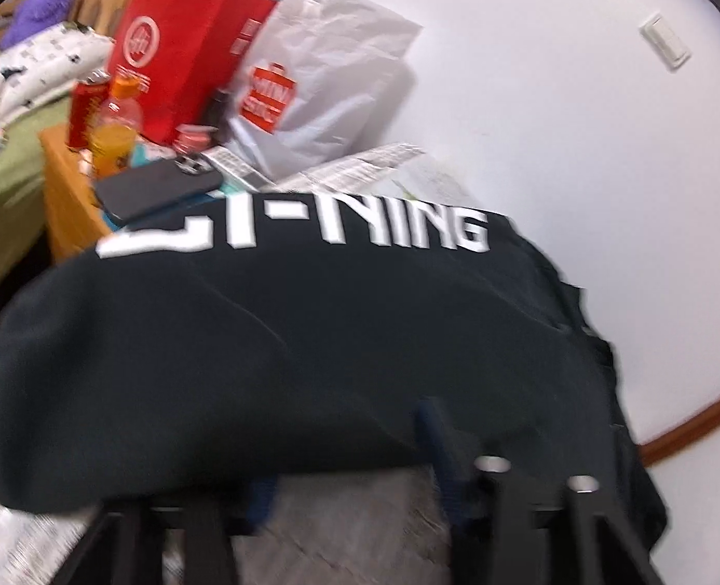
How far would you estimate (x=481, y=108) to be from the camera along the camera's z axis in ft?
1.37

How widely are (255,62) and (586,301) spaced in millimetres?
680

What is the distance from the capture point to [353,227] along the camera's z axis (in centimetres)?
20.1

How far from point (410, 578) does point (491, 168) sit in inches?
20.58

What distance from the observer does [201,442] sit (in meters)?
0.07

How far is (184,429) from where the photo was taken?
0.220ft

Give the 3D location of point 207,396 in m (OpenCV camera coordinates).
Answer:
(-0.043, 0.028, 0.079)

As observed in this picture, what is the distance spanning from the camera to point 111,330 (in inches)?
3.00

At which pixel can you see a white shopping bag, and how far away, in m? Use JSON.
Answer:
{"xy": [309, 85], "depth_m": 0.369}

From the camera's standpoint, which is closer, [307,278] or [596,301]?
[307,278]

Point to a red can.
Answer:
(84, 112)

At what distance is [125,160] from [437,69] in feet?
1.50

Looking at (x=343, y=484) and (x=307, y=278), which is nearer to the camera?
(x=343, y=484)

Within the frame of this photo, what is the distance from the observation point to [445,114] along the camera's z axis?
44.4 cm

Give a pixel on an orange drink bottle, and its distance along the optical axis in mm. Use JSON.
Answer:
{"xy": [115, 127], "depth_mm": 227}

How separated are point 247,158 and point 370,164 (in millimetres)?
251

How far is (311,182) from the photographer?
215mm

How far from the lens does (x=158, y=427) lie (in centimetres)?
6.4

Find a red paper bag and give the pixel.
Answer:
(179, 49)

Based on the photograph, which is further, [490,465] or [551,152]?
[551,152]

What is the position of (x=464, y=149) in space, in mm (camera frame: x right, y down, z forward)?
(168, -234, 462)

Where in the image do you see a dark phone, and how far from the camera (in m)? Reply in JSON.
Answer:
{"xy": [159, 190], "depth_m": 0.253}
